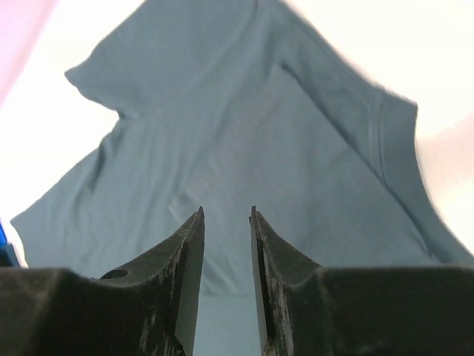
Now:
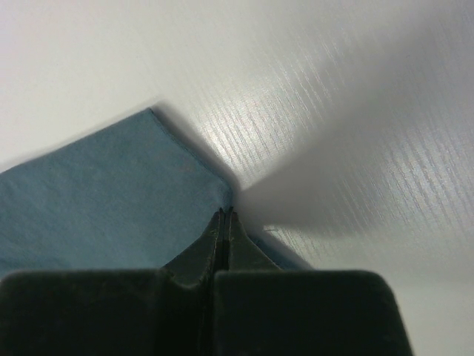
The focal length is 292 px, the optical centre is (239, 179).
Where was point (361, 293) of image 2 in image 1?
on the gripper
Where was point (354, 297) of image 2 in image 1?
on the gripper
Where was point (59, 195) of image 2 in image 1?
[138, 23]
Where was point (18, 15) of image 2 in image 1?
out of view
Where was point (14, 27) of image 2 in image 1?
out of view
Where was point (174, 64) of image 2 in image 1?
out of view
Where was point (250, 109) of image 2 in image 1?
out of view
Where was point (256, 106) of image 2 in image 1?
out of view
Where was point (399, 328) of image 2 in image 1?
on the gripper
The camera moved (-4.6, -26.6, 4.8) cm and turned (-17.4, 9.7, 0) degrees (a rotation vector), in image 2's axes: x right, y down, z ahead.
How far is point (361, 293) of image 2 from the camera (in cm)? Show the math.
In image 1: it moves with the camera, so can't triangulate
Depth ≈ 3.2 cm
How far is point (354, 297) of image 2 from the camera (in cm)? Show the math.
In image 1: it moves with the camera, so can't triangulate
Depth ≈ 3.2 cm
